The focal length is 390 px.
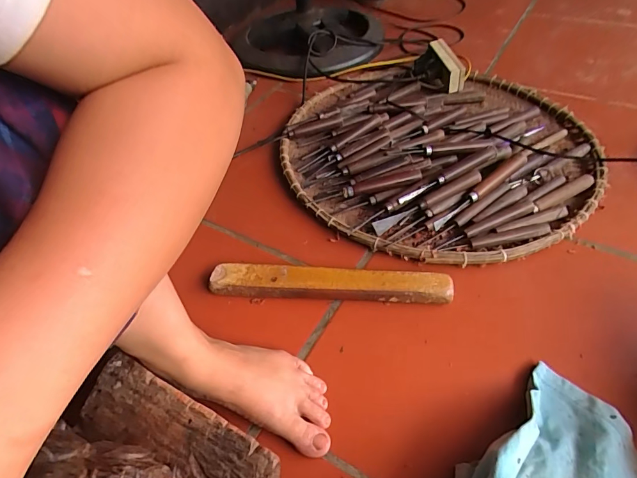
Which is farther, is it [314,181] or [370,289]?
[314,181]

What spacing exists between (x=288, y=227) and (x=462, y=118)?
39.3cm

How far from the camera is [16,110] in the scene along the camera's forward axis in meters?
0.177

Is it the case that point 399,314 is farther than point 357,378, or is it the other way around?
point 399,314

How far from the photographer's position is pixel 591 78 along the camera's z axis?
848mm

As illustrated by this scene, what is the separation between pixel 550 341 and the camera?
449mm

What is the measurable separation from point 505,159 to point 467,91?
0.251 metres

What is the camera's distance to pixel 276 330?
1.771ft

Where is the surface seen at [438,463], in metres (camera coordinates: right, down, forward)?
(0.116, 0.217, 0.381)

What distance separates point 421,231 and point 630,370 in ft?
0.929

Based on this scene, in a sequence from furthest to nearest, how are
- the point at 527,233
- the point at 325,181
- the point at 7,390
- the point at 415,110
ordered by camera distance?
the point at 415,110, the point at 325,181, the point at 527,233, the point at 7,390

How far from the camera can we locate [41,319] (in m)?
0.146

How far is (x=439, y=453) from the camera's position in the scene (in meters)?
0.387

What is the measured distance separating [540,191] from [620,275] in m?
0.159

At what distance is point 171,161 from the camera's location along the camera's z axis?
188 mm

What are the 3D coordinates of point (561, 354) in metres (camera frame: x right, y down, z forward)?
(0.272, 0.130, 0.441)

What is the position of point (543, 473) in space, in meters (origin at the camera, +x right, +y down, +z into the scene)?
(0.195, 0.203, 0.340)

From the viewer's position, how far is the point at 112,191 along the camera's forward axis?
0.555ft

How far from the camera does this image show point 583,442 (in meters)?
0.366

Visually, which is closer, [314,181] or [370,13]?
[314,181]

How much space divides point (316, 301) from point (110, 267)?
1.210 feet

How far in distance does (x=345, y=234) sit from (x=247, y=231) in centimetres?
16.1

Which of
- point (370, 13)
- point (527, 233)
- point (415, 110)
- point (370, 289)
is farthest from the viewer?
point (370, 13)
